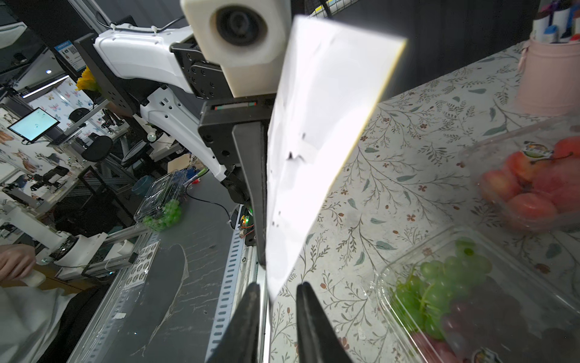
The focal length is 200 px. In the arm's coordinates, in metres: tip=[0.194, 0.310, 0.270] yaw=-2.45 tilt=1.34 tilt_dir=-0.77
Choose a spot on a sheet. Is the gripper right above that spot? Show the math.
Sheet: at (314, 141)
Where the gripper would land: below the image
Offset right in the image ~ 0.038 m
Offset up in the image ~ 0.008 m
Image right, in the arm's axes = (cos(yaw), sin(yaw)) = (cos(-2.45), sin(-2.45)) = (-0.770, -0.638)
Image up, in the arm's axes = (-sin(yaw), cos(yaw)) = (0.638, -0.770)
Move = offset right * image right + offset up * image up = 0.038 * (-0.770, -0.638) + 0.008 * (0.638, -0.770) = (-0.024, -0.030) m
Target = tip + move = (0.194, 0.310) + (-0.024, -0.030) = (0.170, 0.280) m
Distance to move = sqrt((-0.024)**2 + (-0.030)**2) = 0.038 m
Lined up (within 0.02 m)? 0.038 >= 0.02, so no
